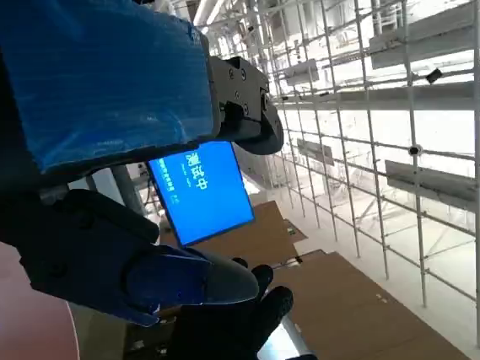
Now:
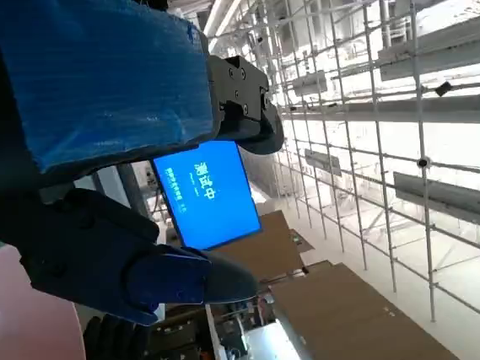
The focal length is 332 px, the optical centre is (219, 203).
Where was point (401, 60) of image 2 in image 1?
[392, 47]
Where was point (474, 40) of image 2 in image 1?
[464, 27]
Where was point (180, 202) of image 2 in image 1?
[172, 193]
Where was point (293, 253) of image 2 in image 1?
[287, 243]
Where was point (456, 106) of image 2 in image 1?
[447, 93]
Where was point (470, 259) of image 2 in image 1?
[460, 245]
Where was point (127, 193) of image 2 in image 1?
[119, 185]
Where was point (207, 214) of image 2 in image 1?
[199, 205]
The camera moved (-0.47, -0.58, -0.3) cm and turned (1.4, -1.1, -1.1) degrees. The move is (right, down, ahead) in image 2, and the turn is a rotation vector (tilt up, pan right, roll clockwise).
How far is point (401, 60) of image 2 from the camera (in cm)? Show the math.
Match in image 1: (392, 47)
Lens distortion: small
Corrected for the turn = (392, 47) rotated by (-1.4, 1.1, 1.1) degrees = (401, 59)
Parallax in y = 59 - 60 = -1 px, too small to triangulate
Estimated depth ≈ 298.3 cm
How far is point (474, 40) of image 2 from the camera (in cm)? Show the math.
Match in image 1: (464, 27)
Lens distortion: small
Corrected for the turn = (464, 27) rotated by (-1.4, 1.1, 1.1) degrees = (474, 40)
Parallax in x = 474 - 474 = 0 px, too small to triangulate
Estimated depth ≈ 232.6 cm
